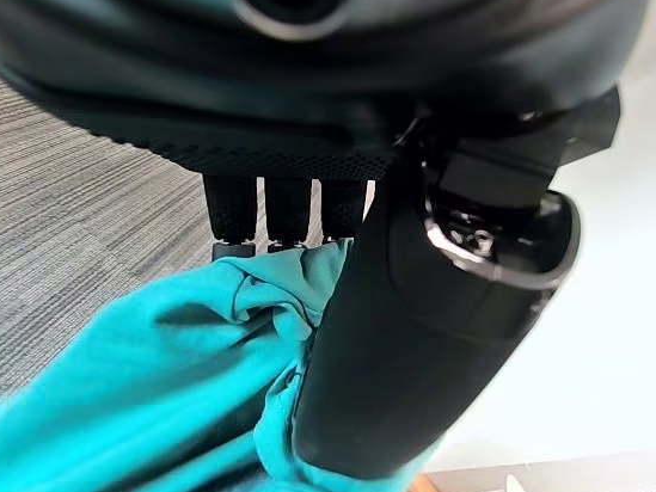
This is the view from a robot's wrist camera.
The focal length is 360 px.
Of the surface at x=617, y=103 and the surface at x=2, y=275, which one is farther from the camera?
the surface at x=2, y=275
When you look at this photo, can you tell me which of the two, the surface at x=445, y=320 or the surface at x=318, y=173, is positioned farther away from the camera that took it?
the surface at x=318, y=173
Tell me the distance from the camera to the surface at x=50, y=154.
60.1 centimetres
